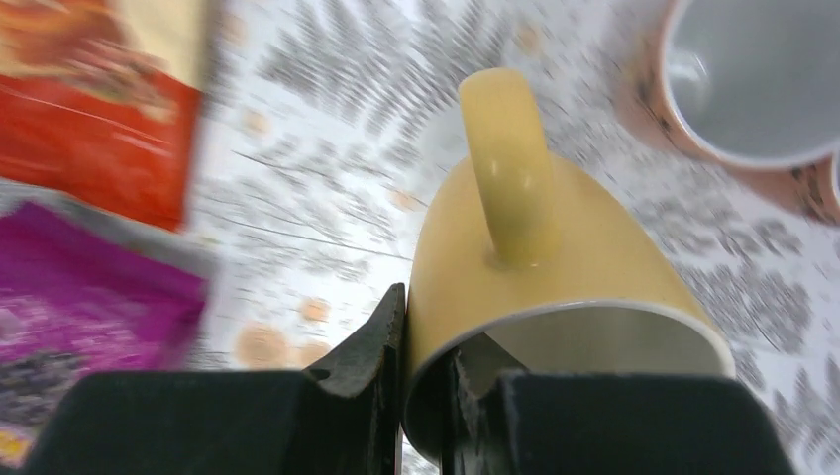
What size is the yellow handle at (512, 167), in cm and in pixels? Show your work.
Real size: about 4.6 cm
Endpoints: (487, 69), (538, 263)
Size in the image = sqrt((538 - 487)^2 + (263 - 69)^2) = 201 px
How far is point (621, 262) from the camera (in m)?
0.094
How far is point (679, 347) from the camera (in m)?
0.121
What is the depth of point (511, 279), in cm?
9.4
